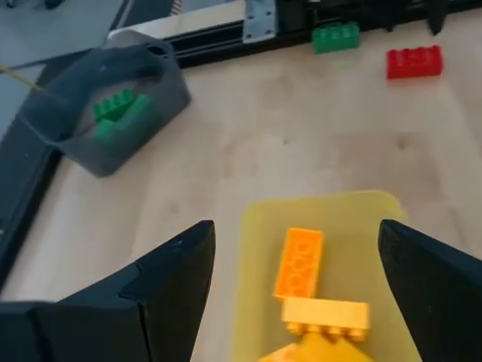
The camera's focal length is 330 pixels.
**Along the camera's depth axis, is the yellow bin located at column 345, row 214 farther or closer than the green block located at column 334, row 38?**
closer

**Going by the photo, to move the red block located at column 412, row 63 to where the green block located at column 334, row 38 is, would you go right or left?**
left

**is the green block located at column 334, row 38 narrow enough for a gripper opening of 20 millimetres? True or false?**
false

**Is the red block located at column 412, row 63 slimmer than 53 millimetres? True or false?**
true

**Should the red block located at column 412, row 63 go down or up in the frame in order to reach the yellow bin located at column 345, row 214?**
down

**The direction from the yellow bin located at column 345, row 214 to the green block located at column 334, row 38 in the image: down or up?**
up

